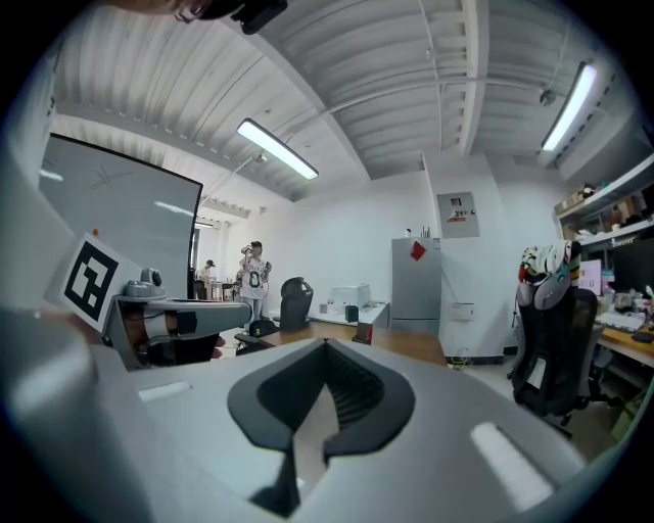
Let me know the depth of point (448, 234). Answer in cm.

162cm.

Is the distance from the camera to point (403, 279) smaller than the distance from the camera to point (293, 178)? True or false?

True.

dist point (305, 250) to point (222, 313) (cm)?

274cm.

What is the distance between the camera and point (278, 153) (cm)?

151cm.

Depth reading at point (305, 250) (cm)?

284cm.

